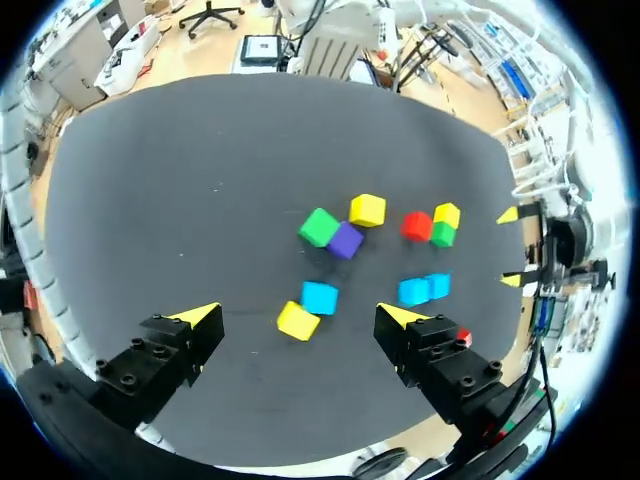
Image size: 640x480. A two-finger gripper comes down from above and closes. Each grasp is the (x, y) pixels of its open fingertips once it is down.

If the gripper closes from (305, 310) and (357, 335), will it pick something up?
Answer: No

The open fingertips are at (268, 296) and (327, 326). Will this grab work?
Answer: Yes

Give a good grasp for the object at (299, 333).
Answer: [[285, 292], [325, 318]]

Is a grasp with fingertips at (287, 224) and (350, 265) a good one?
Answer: Yes

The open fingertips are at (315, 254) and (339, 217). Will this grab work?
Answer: Yes

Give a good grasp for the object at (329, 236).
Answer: [[317, 257], [337, 213]]

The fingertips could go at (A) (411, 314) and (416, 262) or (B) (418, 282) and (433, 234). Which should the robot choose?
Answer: A

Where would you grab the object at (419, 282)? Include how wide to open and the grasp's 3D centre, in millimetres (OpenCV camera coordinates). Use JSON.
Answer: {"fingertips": [[401, 316], [419, 265]], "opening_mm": 76, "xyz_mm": [146, 82, 261]}

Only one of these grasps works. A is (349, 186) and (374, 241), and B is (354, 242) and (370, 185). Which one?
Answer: A

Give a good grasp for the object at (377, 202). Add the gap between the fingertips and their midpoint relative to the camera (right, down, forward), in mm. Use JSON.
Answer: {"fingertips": [[349, 191], [375, 236]], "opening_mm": 65, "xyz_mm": [70, -23, 255]}

